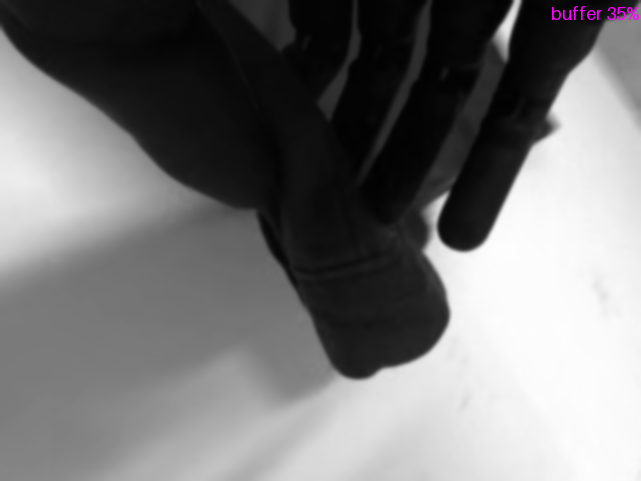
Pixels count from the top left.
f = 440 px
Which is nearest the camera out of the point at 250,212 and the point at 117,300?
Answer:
the point at 117,300
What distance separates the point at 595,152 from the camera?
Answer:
~48.4 cm
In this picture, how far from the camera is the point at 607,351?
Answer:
~34.7 cm
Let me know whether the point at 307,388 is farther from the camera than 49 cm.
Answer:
no
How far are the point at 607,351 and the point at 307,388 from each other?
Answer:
~28.0 cm
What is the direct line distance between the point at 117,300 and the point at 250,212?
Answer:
~7.5 cm
